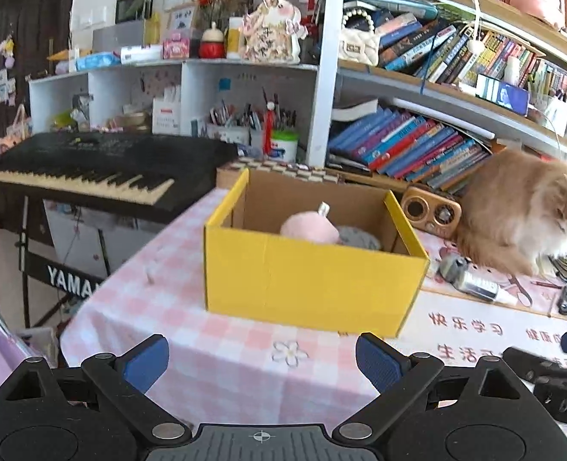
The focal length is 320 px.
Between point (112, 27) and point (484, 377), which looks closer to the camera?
point (484, 377)

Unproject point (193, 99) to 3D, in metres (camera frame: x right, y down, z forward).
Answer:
(-0.271, -0.410, 0.903)

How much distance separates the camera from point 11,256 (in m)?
1.467

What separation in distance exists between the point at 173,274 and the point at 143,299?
0.063 m

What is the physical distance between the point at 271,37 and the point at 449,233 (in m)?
0.605

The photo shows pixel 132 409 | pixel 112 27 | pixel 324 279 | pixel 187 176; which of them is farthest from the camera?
pixel 112 27

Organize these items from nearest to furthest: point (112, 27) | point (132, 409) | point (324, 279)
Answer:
1. point (132, 409)
2. point (324, 279)
3. point (112, 27)

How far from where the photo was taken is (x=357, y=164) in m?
0.835

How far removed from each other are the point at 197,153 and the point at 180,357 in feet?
1.853

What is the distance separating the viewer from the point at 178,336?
12.81 inches

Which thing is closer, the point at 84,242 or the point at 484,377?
the point at 484,377

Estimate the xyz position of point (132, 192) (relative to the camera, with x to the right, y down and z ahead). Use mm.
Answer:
(-320, -86, 627)

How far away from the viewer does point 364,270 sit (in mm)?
318

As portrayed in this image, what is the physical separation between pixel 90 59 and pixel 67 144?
1.102ft

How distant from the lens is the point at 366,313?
345mm

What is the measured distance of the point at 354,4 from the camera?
60.5 centimetres

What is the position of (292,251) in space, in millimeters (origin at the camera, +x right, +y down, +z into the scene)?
(9, 21, 317)

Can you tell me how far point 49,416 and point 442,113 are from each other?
2.924 feet

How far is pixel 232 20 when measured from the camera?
2.340 ft

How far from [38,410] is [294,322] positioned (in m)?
0.326

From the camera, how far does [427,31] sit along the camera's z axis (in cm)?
63.5

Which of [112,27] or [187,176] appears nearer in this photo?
[187,176]

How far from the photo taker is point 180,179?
685mm
